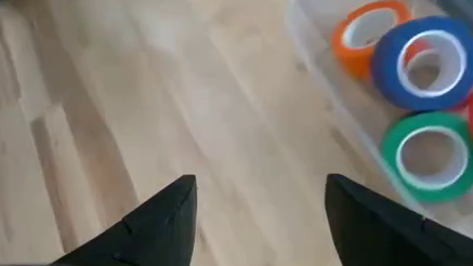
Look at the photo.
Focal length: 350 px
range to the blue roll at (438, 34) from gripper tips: 19 centimetres.
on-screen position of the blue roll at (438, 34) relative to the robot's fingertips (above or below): Above.
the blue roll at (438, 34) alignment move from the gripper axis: 12 centimetres to the right, 3 centimetres up.
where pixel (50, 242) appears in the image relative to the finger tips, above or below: Below.
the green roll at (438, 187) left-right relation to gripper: Right.
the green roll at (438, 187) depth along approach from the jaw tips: 11 centimetres.
